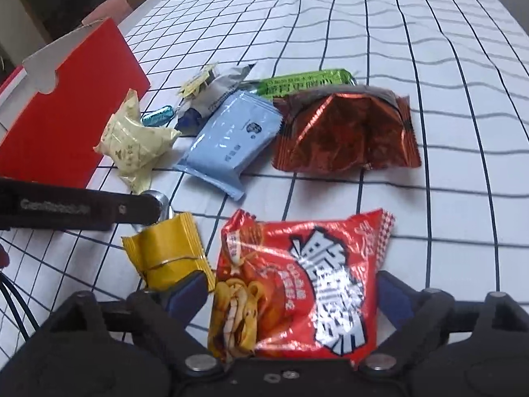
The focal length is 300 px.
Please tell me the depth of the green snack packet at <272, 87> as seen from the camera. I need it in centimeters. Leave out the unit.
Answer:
24.4
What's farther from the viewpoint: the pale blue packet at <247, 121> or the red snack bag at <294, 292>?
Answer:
pale blue packet
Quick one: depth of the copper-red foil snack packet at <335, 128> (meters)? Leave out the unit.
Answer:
0.180
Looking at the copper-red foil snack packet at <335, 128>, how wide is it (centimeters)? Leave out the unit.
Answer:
5.3
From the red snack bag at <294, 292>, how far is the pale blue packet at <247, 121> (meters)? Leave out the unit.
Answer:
0.141
